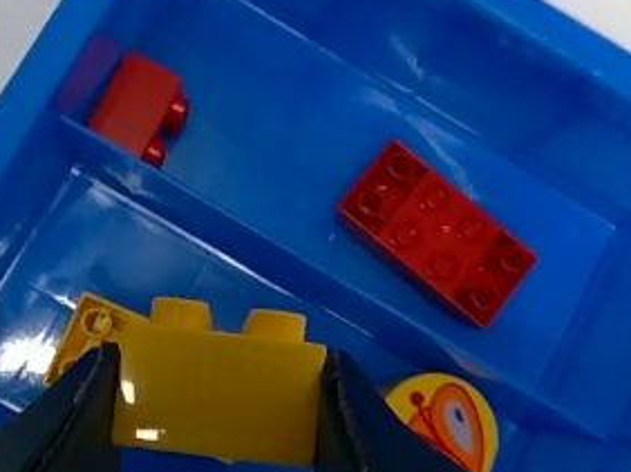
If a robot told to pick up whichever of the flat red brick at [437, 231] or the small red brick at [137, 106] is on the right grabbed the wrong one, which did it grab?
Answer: The small red brick.
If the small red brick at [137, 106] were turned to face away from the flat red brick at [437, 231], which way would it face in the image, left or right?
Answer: Left.
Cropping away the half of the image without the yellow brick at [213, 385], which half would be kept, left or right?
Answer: Left.
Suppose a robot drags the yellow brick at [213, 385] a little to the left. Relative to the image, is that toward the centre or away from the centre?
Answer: Away from the centre.
